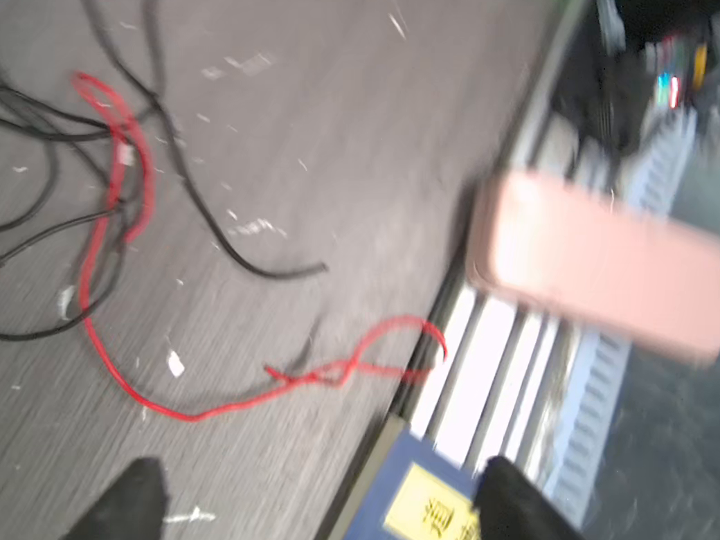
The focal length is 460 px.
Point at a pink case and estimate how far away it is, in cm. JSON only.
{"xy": [610, 267], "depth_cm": 28.4}
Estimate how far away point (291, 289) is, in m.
0.26
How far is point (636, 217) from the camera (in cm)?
29.4
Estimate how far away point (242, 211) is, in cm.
25.9
